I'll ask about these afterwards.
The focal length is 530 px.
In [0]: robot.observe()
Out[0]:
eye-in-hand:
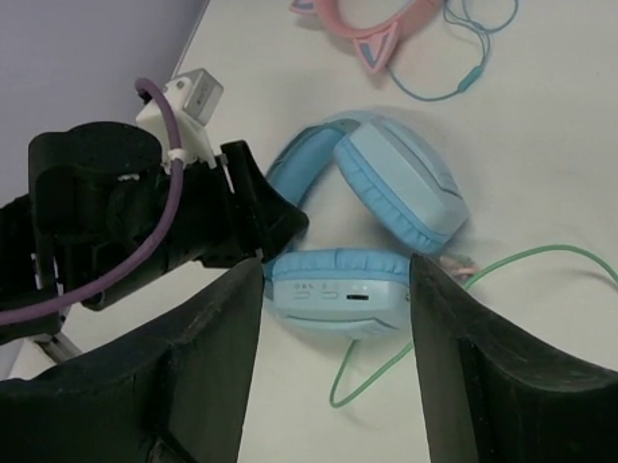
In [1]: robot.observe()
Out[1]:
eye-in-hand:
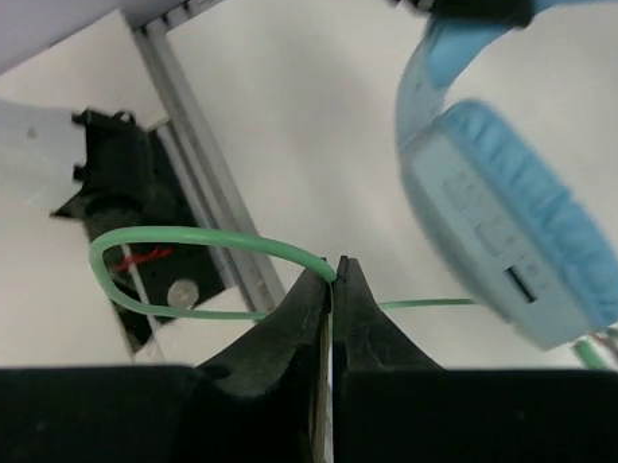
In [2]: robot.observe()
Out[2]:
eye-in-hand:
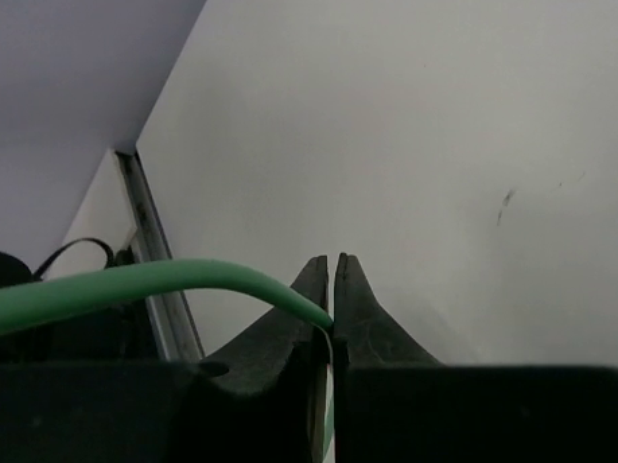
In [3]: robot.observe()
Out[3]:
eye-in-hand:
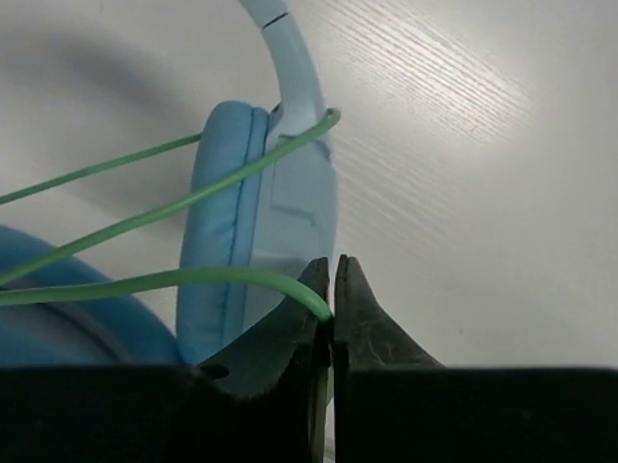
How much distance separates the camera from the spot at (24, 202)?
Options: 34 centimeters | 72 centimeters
34 centimeters
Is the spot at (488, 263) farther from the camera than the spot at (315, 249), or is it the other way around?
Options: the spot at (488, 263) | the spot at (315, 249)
the spot at (488, 263)
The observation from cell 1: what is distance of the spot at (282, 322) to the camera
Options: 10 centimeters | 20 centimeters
10 centimeters
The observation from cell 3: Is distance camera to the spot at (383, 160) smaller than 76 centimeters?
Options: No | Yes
Yes
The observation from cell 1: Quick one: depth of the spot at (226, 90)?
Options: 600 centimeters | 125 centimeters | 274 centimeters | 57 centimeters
57 centimeters
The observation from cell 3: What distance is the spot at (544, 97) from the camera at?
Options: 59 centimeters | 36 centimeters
36 centimeters
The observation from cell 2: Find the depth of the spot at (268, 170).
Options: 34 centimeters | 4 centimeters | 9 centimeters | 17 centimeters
34 centimeters
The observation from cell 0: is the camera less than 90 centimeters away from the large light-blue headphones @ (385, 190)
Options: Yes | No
Yes
